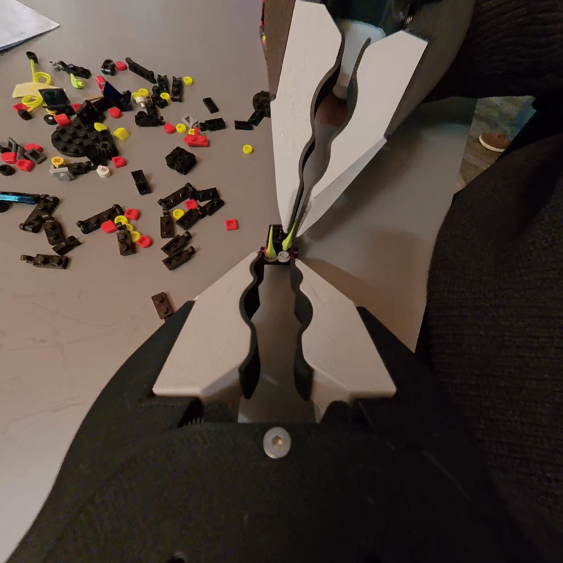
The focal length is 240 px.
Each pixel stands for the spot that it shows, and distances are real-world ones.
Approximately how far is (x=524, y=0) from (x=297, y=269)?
0.848 ft

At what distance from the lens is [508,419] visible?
0.133 meters

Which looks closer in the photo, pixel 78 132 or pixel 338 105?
pixel 338 105

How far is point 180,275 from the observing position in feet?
0.530

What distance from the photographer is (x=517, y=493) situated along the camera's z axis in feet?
0.406

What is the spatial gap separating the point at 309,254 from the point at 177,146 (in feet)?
0.470

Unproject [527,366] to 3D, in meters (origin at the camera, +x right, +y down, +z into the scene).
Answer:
(0.140, 0.048, 0.134)

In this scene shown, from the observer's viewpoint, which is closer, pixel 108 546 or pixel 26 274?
pixel 108 546

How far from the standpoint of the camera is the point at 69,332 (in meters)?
0.139

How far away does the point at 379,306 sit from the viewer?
7.05 inches

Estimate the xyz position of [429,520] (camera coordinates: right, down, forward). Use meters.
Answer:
(0.025, 0.041, 0.040)

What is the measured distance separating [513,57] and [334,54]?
19.8cm

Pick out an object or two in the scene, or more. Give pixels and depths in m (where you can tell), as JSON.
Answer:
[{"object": "red tile", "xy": [231, 224], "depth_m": 0.180}, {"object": "small black assembly", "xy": [278, 236]}, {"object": "grey round stud", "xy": [283, 257], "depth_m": 0.146}, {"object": "grey table", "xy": [91, 335], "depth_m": 0.140}, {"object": "brown plate", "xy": [163, 304], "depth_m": 0.150}]

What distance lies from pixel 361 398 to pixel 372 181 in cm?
21.2

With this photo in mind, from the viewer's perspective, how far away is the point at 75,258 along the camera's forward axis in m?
0.154

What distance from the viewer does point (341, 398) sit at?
0.065 meters

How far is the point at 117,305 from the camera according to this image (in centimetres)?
14.8

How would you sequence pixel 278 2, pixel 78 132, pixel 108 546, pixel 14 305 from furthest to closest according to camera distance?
pixel 78 132 → pixel 14 305 → pixel 278 2 → pixel 108 546
